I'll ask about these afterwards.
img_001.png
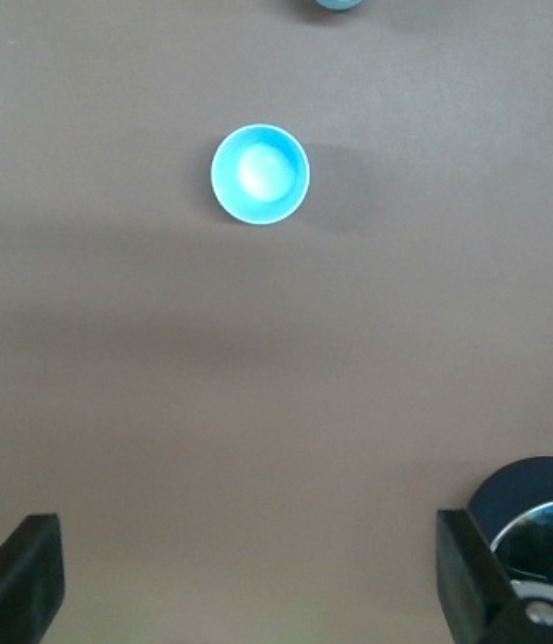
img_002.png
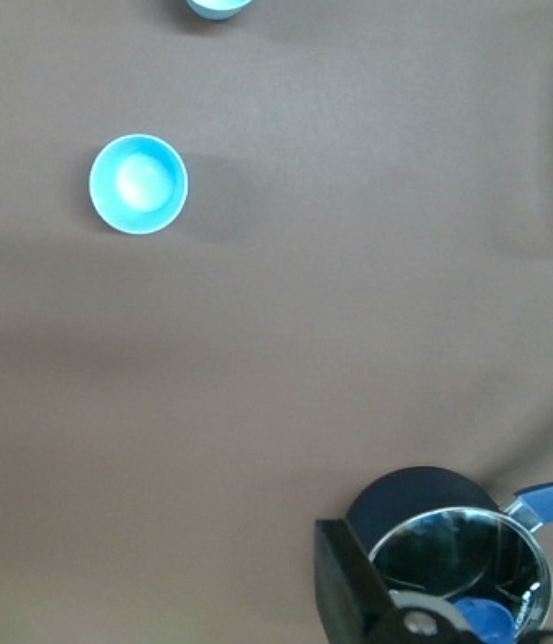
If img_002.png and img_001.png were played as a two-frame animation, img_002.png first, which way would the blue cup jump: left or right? right
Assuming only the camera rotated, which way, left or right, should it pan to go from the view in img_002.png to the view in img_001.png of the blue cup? left
